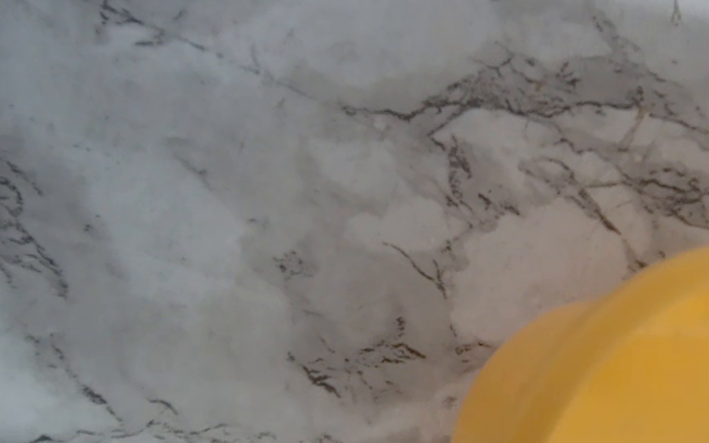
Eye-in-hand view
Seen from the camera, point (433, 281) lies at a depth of 149 mm.
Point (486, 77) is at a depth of 156 mm.
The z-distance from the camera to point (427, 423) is 144 mm.
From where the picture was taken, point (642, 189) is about 150 mm away.
